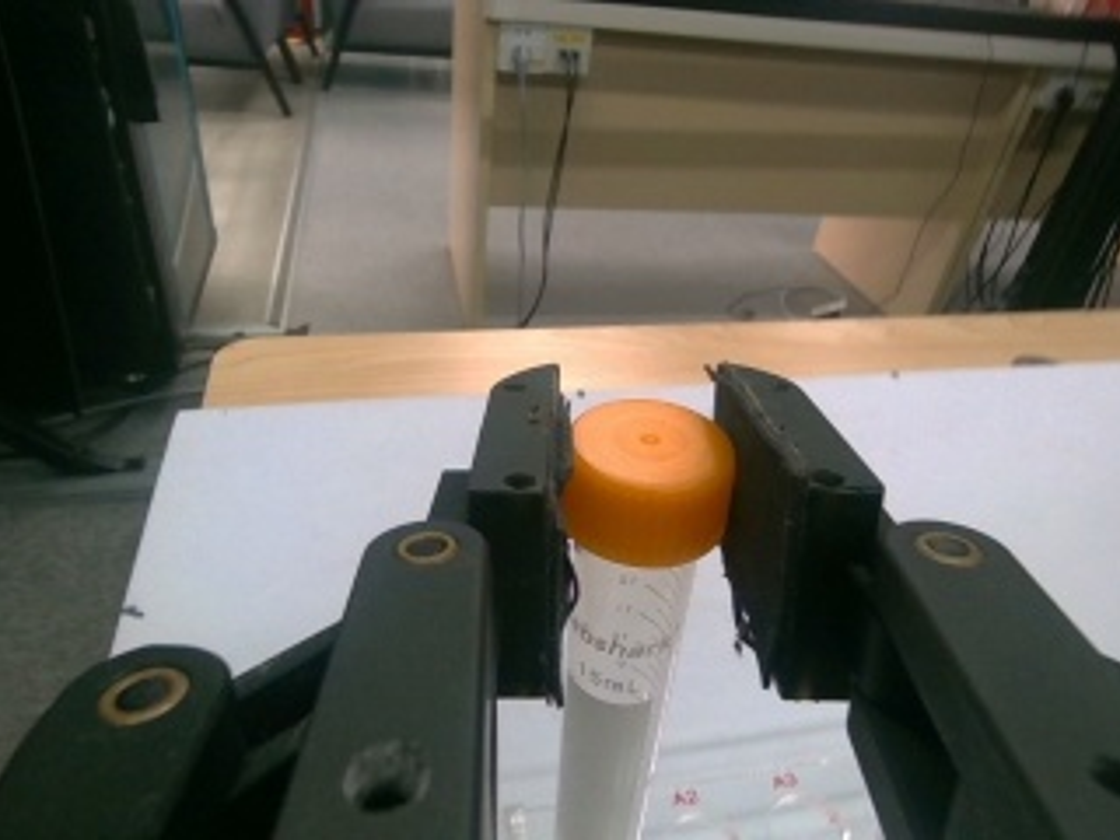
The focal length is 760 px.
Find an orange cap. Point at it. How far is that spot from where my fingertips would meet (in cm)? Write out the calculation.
Where the fingertips would meet: pixel (623, 469), depth ≈ 11.4 cm
Orange cap: pixel (645, 498), depth ≈ 8.8 cm
Ahead = object depth − fingertip depth = 8.8 − 11.4 = -2.6 cm
Right of the fingertips ≈ 0.0 cm
Down from the fingertips ≈ 0.2 cm
Total distance = √(ahead² + right² + down²) = √((-2.6)² + 0.0² + 0.2²) = 2.6 cm
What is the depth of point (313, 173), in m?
2.616
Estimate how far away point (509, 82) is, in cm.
143.1
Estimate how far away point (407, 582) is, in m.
0.066
